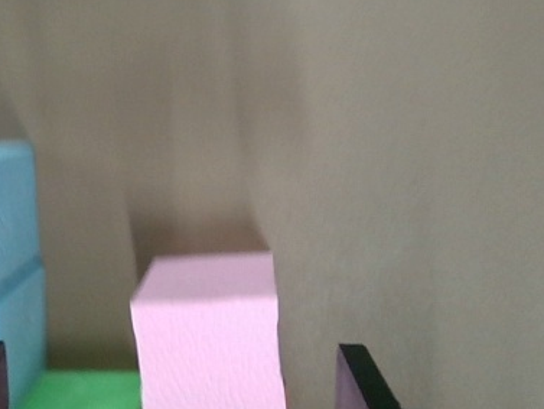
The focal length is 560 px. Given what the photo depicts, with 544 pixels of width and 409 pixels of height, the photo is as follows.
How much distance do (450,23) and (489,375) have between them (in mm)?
174

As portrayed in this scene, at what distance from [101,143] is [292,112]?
95mm

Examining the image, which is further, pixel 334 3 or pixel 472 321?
pixel 472 321

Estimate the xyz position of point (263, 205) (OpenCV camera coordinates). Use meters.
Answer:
(-0.005, 0.000, 0.278)

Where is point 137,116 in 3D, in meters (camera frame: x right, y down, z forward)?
(-0.066, -0.043, 0.267)

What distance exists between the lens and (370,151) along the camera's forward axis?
274 millimetres

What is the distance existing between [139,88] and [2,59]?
70 millimetres

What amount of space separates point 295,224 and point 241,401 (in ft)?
0.30

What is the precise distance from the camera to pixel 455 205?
28.1 cm

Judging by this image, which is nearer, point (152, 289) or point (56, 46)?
point (152, 289)

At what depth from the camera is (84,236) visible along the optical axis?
278 mm

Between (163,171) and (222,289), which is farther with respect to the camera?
(163,171)

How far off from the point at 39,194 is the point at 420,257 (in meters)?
0.19

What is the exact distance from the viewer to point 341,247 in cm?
28.3

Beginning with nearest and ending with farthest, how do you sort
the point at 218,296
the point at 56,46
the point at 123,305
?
the point at 218,296 < the point at 56,46 < the point at 123,305

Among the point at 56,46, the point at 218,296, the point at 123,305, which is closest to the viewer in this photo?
the point at 218,296

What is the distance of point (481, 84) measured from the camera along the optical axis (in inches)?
10.64

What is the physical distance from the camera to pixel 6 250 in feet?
0.79

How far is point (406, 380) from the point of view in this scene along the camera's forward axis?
298mm

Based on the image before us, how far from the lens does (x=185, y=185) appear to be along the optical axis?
0.27 meters

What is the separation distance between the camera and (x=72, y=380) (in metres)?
0.28

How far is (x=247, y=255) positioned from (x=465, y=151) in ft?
0.38

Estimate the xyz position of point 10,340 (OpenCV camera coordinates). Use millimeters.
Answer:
(-117, 61, 244)
